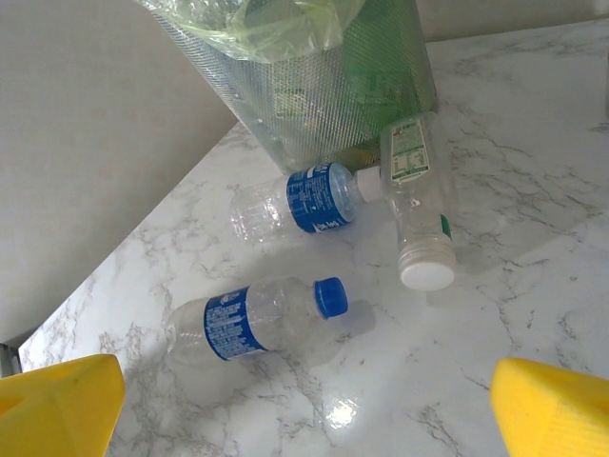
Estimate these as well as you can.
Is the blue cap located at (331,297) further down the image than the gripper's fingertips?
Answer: No.
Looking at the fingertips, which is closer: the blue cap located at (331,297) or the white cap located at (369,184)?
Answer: It's the blue cap that's closer.
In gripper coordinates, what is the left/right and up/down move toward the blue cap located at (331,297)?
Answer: It's 0.018 m right and 0.094 m down.
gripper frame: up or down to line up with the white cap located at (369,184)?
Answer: Move down.
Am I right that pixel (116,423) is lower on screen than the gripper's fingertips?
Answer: Yes.
